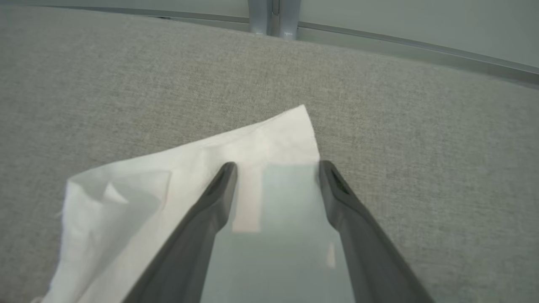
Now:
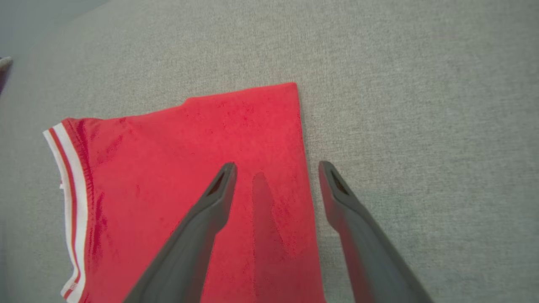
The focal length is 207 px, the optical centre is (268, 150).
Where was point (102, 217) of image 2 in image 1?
out of view
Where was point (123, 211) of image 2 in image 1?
out of view
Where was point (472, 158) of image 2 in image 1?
out of view
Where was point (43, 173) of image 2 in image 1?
out of view
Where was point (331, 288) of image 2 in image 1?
out of view
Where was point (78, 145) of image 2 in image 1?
out of view
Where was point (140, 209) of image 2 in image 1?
out of view
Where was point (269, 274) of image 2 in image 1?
out of view
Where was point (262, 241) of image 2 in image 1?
out of view
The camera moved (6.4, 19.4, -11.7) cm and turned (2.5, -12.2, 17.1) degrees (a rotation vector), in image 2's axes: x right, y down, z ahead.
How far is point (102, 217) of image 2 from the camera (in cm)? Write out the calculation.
Same point in image 1: out of view, so can't triangulate
Depth by eye ≈ 20.0 cm
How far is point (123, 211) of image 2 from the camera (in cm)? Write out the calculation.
Same point in image 1: out of view, so can't triangulate
Depth by eye ≈ 19.4 cm
